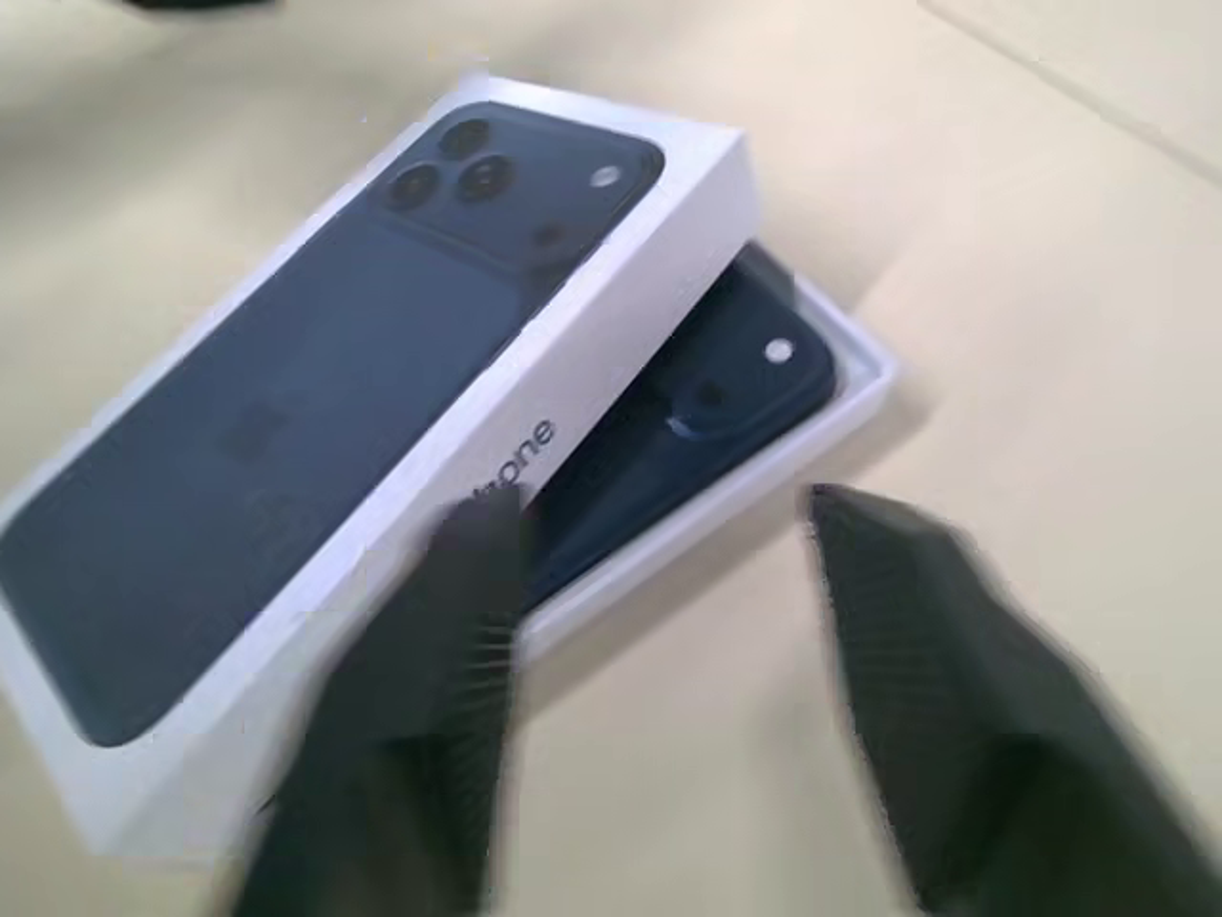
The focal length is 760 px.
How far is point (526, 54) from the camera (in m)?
0.25
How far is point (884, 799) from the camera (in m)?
0.08
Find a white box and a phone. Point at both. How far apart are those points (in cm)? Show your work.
White box: pixel (604, 314), depth ≈ 13.8 cm
Phone: pixel (239, 467), depth ≈ 14.1 cm
Offset in the image plane ≈ 7.4 cm
Depth offset = 14.1 - 13.8 = 0.3 cm
Straight-line distance = √(offset in the image plane² + depth offset²) = √(7.4² + 0.3²) = 7.4 cm
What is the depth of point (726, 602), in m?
0.15
